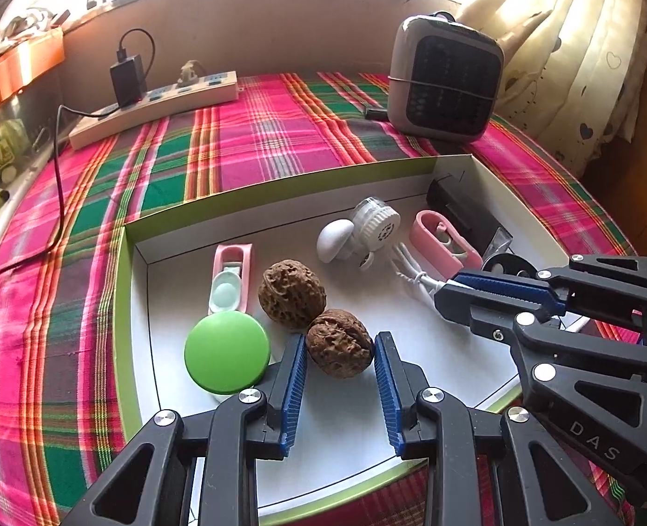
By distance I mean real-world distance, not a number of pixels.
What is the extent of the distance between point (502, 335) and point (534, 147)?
1.297 ft

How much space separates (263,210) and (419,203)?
0.361 feet

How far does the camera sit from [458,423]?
0.202 feet

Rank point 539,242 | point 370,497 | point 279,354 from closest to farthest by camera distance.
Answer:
1. point 370,497
2. point 279,354
3. point 539,242

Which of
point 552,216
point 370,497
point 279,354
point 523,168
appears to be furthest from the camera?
point 523,168

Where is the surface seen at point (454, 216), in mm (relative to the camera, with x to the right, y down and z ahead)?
(82, -30, 166)

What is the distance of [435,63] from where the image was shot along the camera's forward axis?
0.203 m

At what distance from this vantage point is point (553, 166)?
295mm

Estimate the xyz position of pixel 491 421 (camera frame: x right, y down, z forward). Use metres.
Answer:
(0.048, 0.046, 0.064)

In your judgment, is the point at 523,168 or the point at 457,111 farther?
the point at 523,168

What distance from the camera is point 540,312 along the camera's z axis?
0.087 m

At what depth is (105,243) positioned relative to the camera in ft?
0.539

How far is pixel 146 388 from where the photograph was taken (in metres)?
0.099

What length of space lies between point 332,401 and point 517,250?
162mm

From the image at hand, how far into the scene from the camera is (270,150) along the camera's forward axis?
237 mm

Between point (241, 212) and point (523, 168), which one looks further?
point (523, 168)

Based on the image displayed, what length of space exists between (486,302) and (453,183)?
100mm

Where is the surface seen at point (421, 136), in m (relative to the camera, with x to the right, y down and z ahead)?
(0.102, -0.134, 0.269)

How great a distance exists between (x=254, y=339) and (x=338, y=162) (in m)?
0.173

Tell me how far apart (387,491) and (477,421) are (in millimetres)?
60

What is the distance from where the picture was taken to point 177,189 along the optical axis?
0.199 metres

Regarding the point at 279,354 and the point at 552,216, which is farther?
the point at 552,216

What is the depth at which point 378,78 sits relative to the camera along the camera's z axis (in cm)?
42.2
